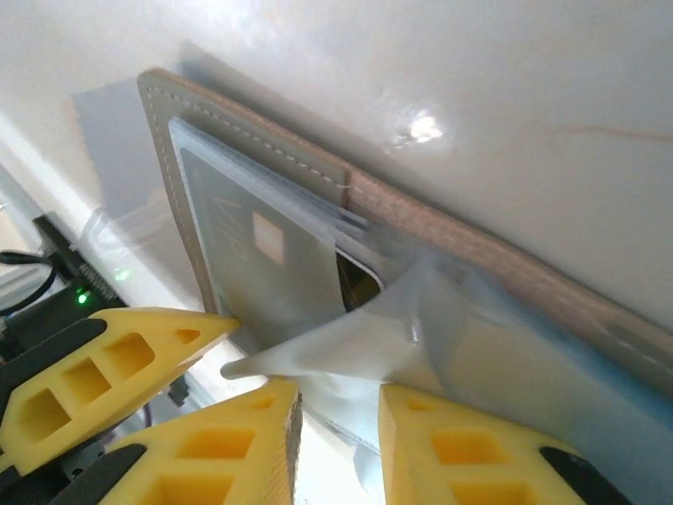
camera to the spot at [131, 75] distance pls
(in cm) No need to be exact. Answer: 11
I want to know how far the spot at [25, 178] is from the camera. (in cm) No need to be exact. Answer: 34
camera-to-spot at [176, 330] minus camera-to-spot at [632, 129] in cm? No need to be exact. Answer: 8
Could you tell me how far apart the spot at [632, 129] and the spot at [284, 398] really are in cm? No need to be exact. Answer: 7
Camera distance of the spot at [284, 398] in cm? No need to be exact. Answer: 8
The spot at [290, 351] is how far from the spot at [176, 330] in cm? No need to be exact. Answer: 4
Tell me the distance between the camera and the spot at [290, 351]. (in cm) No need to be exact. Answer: 10
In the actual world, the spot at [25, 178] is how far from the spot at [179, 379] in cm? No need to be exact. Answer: 21
